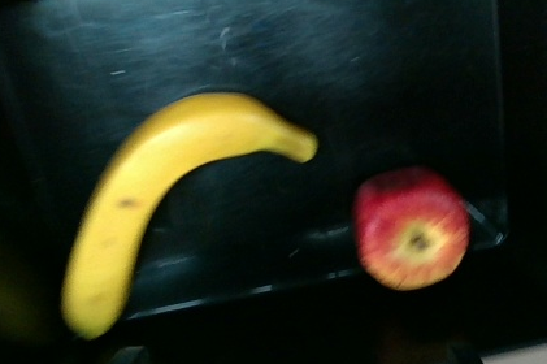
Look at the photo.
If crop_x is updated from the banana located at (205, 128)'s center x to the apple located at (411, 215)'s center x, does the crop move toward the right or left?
right

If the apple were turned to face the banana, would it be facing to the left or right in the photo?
left

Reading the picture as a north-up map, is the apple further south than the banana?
yes

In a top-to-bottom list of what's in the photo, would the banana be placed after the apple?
no

